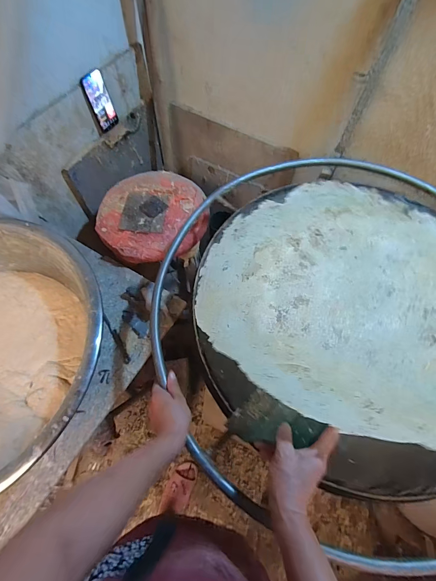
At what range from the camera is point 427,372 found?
52.8 cm

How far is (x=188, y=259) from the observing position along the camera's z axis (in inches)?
37.43

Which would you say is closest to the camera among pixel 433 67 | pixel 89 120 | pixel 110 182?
pixel 433 67

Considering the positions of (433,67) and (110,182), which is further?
(110,182)

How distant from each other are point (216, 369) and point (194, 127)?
0.940 metres

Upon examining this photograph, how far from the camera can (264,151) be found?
1046 millimetres

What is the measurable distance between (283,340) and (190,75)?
3.026ft

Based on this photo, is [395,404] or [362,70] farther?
[362,70]

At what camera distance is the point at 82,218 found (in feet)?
3.555

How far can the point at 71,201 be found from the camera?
100.7 centimetres

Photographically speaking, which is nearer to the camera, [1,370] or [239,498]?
[239,498]

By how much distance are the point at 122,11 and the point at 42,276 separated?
2.632 ft

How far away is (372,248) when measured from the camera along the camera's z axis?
2.127 ft

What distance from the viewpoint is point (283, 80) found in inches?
34.28

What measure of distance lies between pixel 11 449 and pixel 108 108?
3.132ft

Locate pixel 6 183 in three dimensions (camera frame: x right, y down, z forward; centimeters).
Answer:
(-53.7, -27.1, 77.2)

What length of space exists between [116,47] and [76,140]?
0.300 m

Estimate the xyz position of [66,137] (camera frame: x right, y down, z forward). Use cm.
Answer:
(-45.0, -45.4, 90.2)

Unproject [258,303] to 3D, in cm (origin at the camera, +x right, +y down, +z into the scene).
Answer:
(7.9, 2.5, 59.1)

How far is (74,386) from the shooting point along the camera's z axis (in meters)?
0.554

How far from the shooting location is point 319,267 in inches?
24.90

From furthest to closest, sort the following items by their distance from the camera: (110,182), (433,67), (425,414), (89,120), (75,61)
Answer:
(110,182), (89,120), (75,61), (433,67), (425,414)

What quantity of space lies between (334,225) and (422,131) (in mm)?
382
